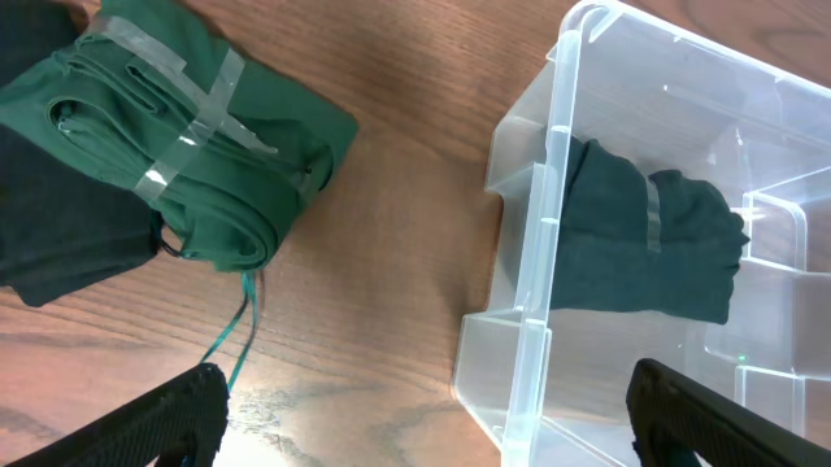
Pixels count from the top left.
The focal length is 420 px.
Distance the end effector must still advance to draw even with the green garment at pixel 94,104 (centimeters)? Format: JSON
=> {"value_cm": 15.0}
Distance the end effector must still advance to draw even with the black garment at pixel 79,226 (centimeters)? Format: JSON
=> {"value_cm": 15.0}
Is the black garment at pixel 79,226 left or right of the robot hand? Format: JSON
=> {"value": "left"}
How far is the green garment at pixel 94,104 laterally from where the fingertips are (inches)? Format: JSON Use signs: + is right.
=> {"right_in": -6.5}
